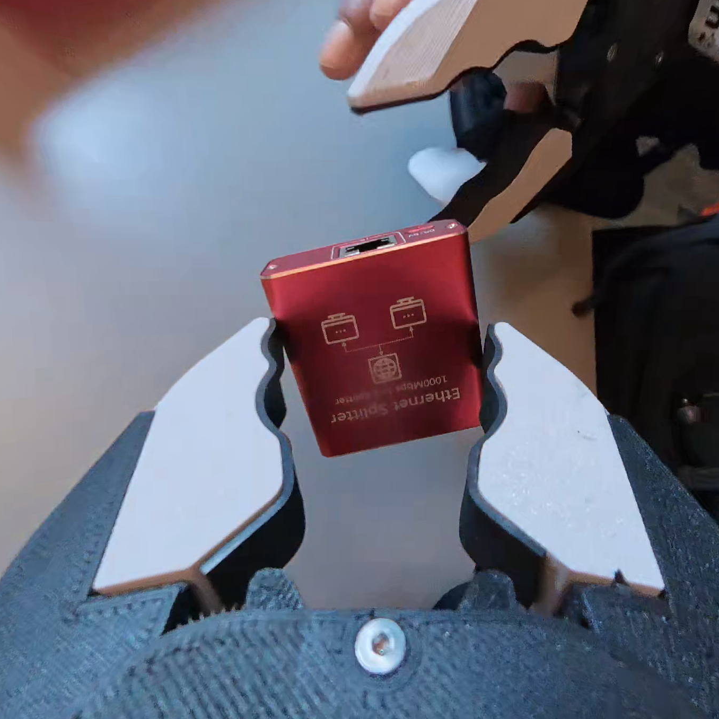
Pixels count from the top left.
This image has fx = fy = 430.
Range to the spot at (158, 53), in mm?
Looks like 235 millimetres.

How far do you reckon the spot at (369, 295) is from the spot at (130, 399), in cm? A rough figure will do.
They're about 13 centimetres apart.

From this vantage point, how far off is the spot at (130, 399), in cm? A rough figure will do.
That's 19 centimetres.

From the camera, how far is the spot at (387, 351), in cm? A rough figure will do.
The spot at (387, 351) sits about 12 centimetres away.

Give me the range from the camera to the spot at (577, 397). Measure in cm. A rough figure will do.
Somewhere near 9 centimetres.

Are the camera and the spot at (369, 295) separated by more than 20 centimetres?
No

